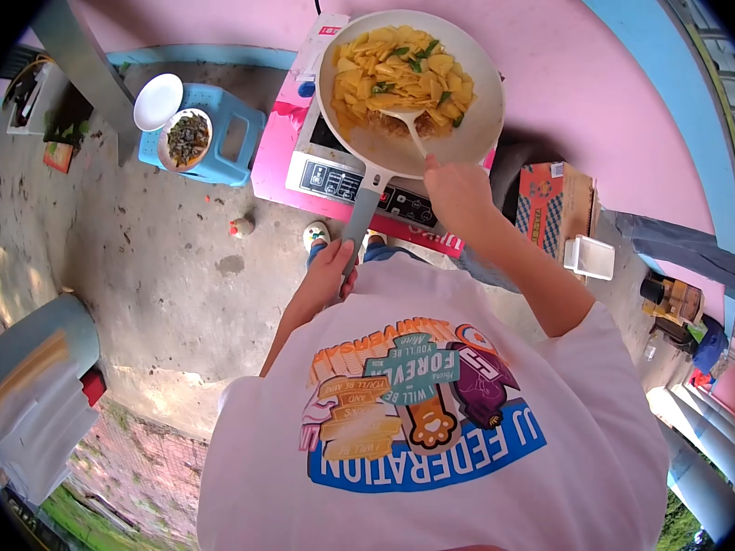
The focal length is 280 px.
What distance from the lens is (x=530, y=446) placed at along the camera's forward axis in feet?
0.467

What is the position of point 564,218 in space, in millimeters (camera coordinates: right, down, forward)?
(636, -191, 743)

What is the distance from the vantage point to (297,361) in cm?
29.7

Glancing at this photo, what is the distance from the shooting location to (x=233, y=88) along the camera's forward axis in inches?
41.79

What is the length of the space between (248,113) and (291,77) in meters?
0.508

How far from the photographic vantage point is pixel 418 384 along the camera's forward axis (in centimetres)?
22.2

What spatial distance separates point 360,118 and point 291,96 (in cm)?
20.8

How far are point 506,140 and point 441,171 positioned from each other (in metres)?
0.830

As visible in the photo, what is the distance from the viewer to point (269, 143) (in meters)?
0.550

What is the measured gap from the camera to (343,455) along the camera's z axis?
0.177 metres

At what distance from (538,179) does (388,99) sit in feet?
2.303

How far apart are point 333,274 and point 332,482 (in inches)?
11.01

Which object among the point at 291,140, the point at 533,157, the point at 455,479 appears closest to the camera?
the point at 455,479

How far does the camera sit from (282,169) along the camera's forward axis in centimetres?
57.8

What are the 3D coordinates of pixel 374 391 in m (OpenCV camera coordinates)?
(0.005, 0.101, 0.232)

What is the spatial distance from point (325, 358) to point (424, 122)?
466 mm

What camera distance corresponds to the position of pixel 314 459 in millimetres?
178

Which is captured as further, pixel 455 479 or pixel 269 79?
pixel 269 79

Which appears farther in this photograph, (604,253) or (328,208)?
(604,253)

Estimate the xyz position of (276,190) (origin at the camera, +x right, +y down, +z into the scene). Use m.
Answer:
(-0.204, -0.191, 0.592)

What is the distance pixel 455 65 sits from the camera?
1.386ft

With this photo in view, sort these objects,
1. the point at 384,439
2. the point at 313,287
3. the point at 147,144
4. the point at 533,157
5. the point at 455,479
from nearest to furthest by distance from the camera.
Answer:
the point at 455,479 → the point at 384,439 → the point at 313,287 → the point at 147,144 → the point at 533,157

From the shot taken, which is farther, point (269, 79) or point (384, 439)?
point (269, 79)
